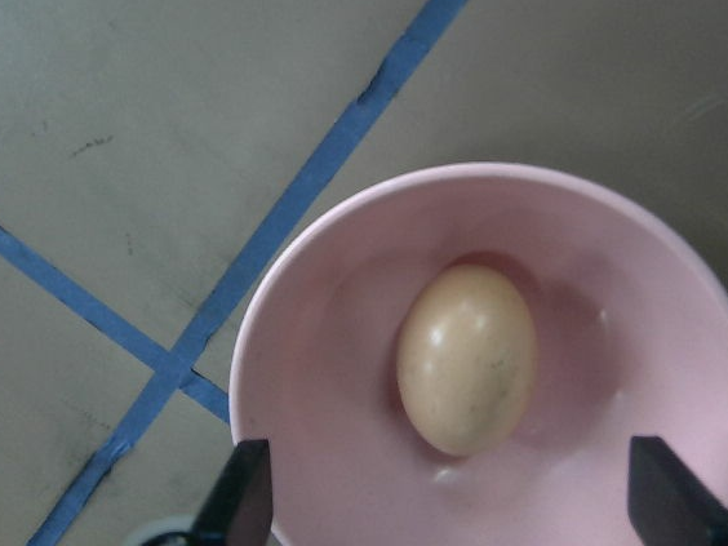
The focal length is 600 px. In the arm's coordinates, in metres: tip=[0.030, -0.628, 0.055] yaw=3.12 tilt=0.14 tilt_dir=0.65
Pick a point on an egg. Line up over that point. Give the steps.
Egg: at (466, 351)
Spot straight below the gripper: (448, 407)
Offset right in the picture: about 0.006 m
Offset up in the picture: about 0.017 m
Picture right, in the arm's axes = (cos(yaw), sin(yaw)) = (cos(3.12), sin(3.12)) = (-1.000, 0.022)
Picture up, in the arm's axes = (-sin(yaw), cos(yaw)) = (-0.022, -1.000)
Move = offset right * picture right + offset up * picture up = 0.006 * (-1.000, 0.022) + 0.017 * (-0.022, -1.000) = (-0.006, -0.017) m
Target = tip + move = (0.030, -0.628) + (-0.006, -0.017) = (0.024, -0.645) m
Distance to move = sqrt((-0.006)^2 + (-0.017)^2) = 0.018 m
Lined up before moving (within 0.02 m)? 0.018 < 0.02, so yes
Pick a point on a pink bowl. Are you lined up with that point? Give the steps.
Pink bowl: at (644, 349)
Spot straight below the gripper: (448, 407)
Offset right in the picture: about 0.058 m
Offset up in the picture: about 0.020 m
Picture right, in the arm's axes = (cos(yaw), sin(yaw)) = (cos(3.12), sin(3.12)) = (-1.000, 0.022)
Picture up, in the arm's axes = (-sin(yaw), cos(yaw)) = (-0.022, -1.000)
Move = offset right * picture right + offset up * picture up = 0.058 * (-1.000, 0.022) + 0.020 * (-0.022, -1.000) = (-0.058, -0.019) m
Target = tip + move = (0.030, -0.628) + (-0.058, -0.019) = (-0.028, -0.647) m
Distance to move = sqrt((-0.058)^2 + (-0.019)^2) = 0.061 m
Lined up (within 0.02 m)? 0.061 >= 0.02, so no
